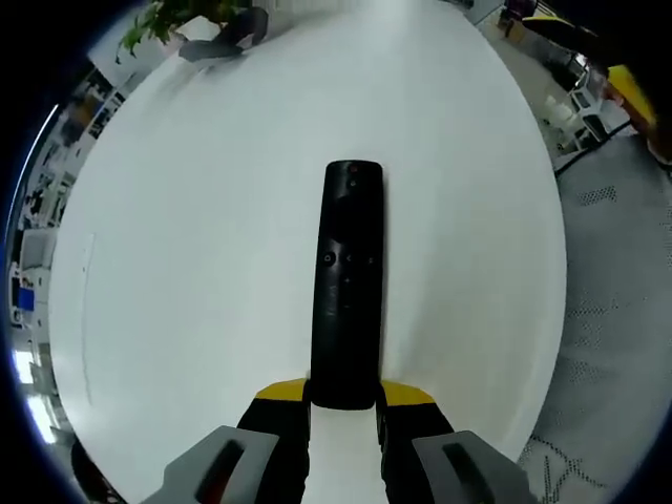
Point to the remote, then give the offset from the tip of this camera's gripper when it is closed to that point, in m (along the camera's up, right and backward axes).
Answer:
(348, 284), offset (0.043, 0.003, 0.016)

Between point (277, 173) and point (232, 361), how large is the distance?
0.447 feet

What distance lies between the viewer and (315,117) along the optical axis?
0.155 m

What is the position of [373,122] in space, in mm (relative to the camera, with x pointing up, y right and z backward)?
(120, 21, -151)

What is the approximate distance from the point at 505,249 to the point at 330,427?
0.557ft

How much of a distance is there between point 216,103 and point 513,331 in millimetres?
368

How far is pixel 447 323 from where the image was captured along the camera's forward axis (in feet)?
0.404

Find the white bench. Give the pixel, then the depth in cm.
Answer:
[189, 263], 13.9 cm

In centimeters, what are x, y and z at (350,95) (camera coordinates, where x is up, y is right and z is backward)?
(16.3, 0.3, -16.0)

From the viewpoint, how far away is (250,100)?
6.61 inches

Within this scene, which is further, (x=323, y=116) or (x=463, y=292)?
(x=323, y=116)

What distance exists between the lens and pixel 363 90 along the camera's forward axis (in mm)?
160

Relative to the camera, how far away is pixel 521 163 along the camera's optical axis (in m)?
0.141

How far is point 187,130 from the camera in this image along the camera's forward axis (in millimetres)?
169

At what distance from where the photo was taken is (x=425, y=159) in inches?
5.63

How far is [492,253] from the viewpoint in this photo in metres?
0.129

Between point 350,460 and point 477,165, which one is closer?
point 350,460

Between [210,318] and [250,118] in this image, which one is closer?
[210,318]

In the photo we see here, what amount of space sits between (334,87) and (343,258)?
181mm
